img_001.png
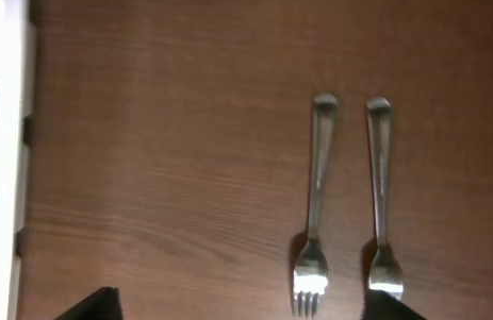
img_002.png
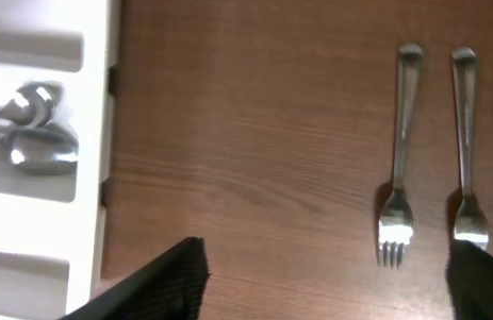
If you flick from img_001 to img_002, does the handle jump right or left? Right
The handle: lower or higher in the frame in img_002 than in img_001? Higher
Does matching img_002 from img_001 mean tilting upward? No
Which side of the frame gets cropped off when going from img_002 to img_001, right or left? Left
